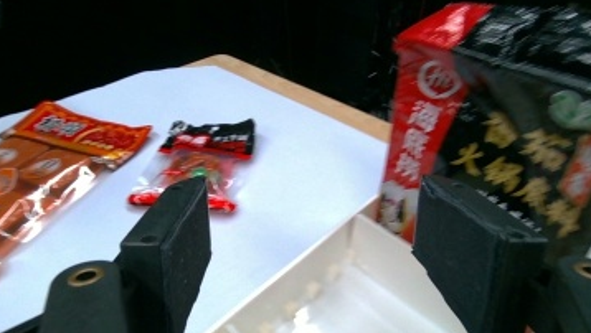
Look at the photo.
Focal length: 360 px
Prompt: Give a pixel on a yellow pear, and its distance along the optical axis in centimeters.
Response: no yellow pear visible

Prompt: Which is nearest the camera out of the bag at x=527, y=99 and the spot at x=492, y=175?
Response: the bag at x=527, y=99

